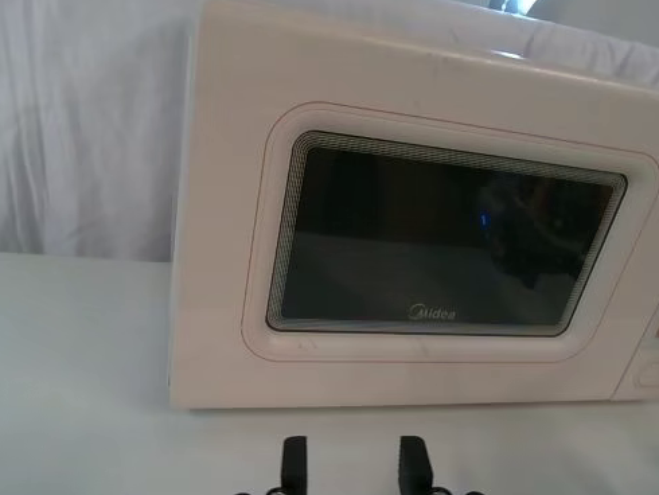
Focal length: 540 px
Input: So how far is the spot at pixel column 362, row 141 from the spot at pixel column 6, row 404?
Options: 27.4 centimetres | 13.3 centimetres
Output: 27.4 centimetres
Input: The spot at pixel column 102, row 444 from the microwave door at column 448, row 253, distance?
Options: 49.3 centimetres | 24.2 centimetres
Output: 24.2 centimetres
Input: distance from the spot at pixel column 268, row 453 to the spot at pixel column 569, row 273?
Options: 12.9 centimetres | 24.0 centimetres
Output: 24.0 centimetres
Input: Estimate the camera's range to the microwave door at column 448, row 253.
Options: 67.2 centimetres | 34.2 centimetres
Output: 34.2 centimetres
